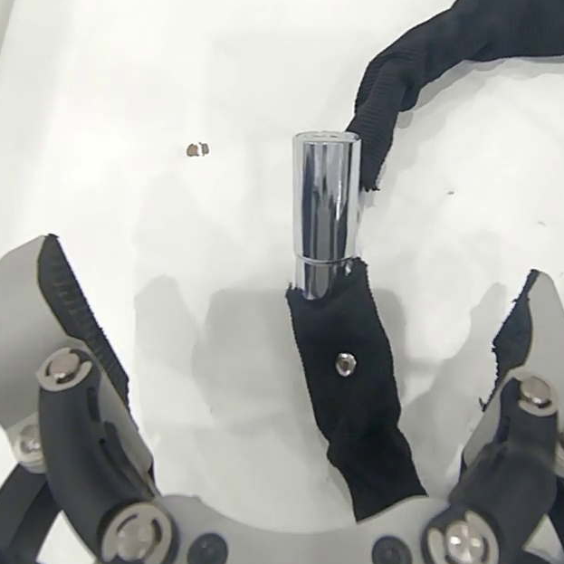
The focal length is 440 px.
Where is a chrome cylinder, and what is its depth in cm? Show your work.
Location: (329, 207)
Edge pixels: (325, 295), (326, 131)
Apparent size = √((326 − 325)² + (295 − 131)²) = 164 px
True size ≈ 4.5 cm
Depth = focal length × true size / apparent size = 440 × 4.5 / 164 = 12.1 cm
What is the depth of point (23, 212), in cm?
17.8
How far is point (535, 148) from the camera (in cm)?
14.8
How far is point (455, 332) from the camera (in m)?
0.141
